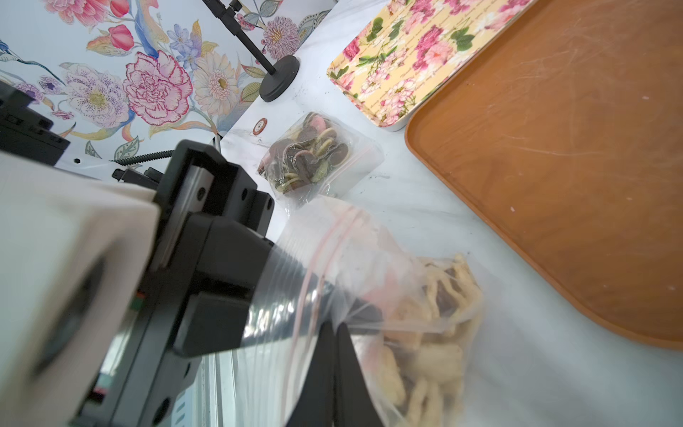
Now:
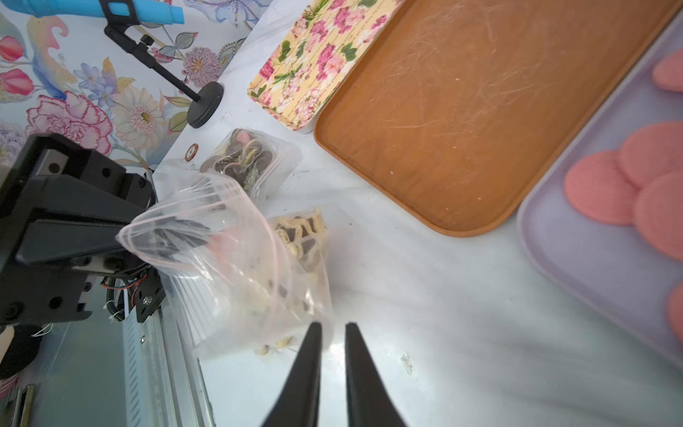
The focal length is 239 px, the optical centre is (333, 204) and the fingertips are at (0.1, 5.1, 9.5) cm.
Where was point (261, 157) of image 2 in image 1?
[337, 150]
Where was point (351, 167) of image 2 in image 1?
[452, 187]
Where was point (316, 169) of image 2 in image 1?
[401, 178]
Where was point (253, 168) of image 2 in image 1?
[326, 160]
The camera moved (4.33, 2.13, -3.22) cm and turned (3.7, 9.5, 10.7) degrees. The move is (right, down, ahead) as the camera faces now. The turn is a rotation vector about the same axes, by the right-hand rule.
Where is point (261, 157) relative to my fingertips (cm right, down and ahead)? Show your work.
Match in image 1: (337, 150)
Lens distortion: small
Corrected for the turn = (337, 150) rotated by (-3.7, -9.5, -10.7) degrees = (289, 169)
Parallax in x = 289 - 261 = 28 px
Pixels from centre = 289 - 333 = -44 px
Depth = (focal length * move right - pixels from centre * move ahead) / parallax = (239 * 4.33 - (-44) * (-3.22)) / 28 = (1034.87 - 141.68) / 28 = 893.19 / 28 = 31.9 cm
Right of the camera ~ -9.6 cm
Down from the camera ~ -5.8 cm
Offset = (right, down, depth) - fingertips = (-9.6, -5.8, 31.9) - (0.1, 5.1, 9.5) = (-9.7, -10.9, 22.4) cm
Between the fingers? no
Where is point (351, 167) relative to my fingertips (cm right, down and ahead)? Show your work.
Match in image 1: (452, 187)
Lens distortion: small
Corrected for the turn = (452, 187) rotated by (-3.7, -9.5, -10.7) degrees = (402, 186)
Parallax in x = 402 - 351 = 51 px
Pixels from centre = 402 - 333 = 69 px
Depth = (focal length * move right - pixels from centre * move ahead) / parallax = (239 * 4.33 - 69 * (-3.22)) / 51 = (1034.87 - (-222.18)) / 51 = 1257.05 / 51 = 24.6 cm
Right of the camera ~ 1.9 cm
Down from the camera ~ -3.6 cm
Offset = (right, down, depth) - fingertips = (1.9, -3.6, 24.6) - (0.1, 5.1, 9.5) = (1.8, -8.7, 15.1) cm
Between the fingers? no
